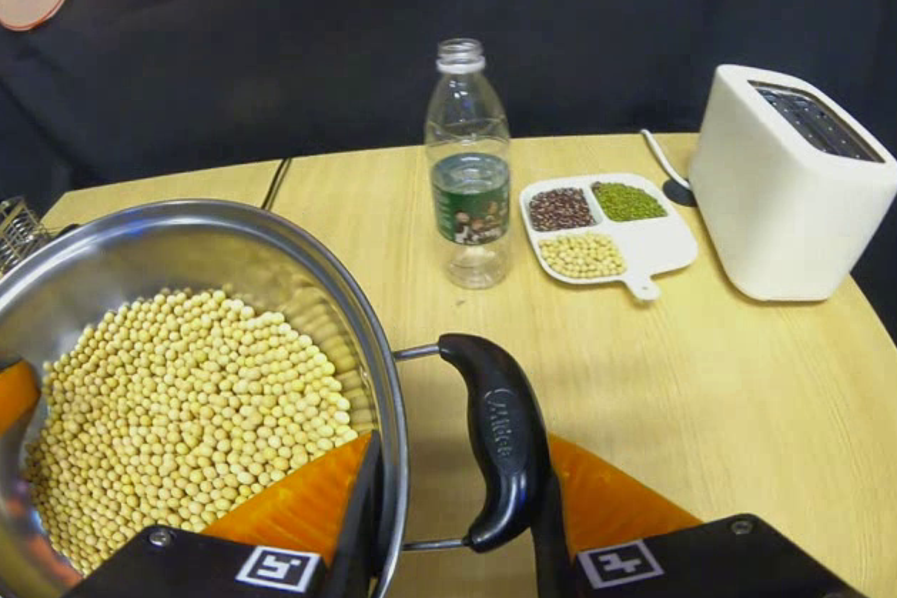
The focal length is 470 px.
Edge to edge, the bottle spans 0.054 m.
By my estimate, the white toaster is 0.246 m from the camera.
Looking through the camera, the bottle is about 0.286 m away.
